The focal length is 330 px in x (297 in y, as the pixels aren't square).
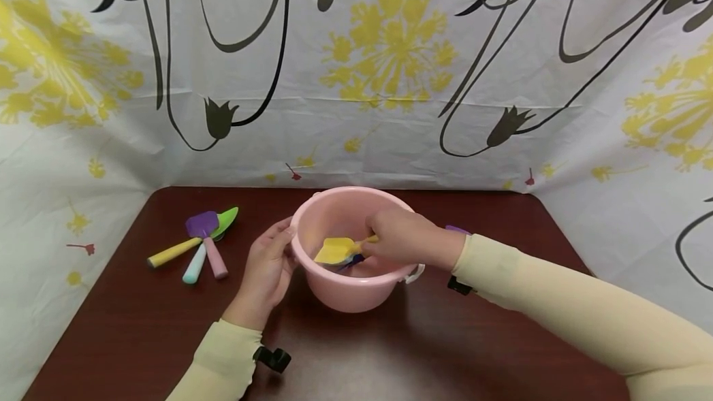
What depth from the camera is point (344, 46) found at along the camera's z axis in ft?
1.781

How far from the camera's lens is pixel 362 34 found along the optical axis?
0.530 meters

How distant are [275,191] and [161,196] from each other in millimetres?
283

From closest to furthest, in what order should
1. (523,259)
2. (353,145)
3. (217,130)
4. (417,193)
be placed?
(523,259)
(217,130)
(353,145)
(417,193)

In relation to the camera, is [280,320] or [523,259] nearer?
[523,259]

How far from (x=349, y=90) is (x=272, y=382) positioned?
0.569 m

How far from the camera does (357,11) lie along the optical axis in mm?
501

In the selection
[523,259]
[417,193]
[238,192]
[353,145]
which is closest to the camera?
[523,259]

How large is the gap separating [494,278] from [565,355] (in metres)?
0.347

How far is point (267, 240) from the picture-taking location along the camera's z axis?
0.515m

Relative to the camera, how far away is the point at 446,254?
1.325 ft

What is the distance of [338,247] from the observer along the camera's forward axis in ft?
1.989

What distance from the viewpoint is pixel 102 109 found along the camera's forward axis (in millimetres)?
545

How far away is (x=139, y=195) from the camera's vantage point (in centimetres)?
72.6

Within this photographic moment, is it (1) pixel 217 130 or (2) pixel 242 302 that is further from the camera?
(1) pixel 217 130

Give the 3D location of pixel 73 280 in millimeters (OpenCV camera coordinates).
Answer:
(-495, 156, 550)

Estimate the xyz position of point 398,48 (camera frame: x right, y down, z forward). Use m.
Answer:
(0.073, -0.297, 0.560)

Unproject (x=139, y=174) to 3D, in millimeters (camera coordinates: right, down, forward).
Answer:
(-497, -67, 713)

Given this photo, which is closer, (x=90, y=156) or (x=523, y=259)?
(x=523, y=259)

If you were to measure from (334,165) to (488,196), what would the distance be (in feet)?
1.467

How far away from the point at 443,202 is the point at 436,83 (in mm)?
414

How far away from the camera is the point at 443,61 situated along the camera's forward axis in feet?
1.920

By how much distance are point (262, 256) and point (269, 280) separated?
0.039 meters
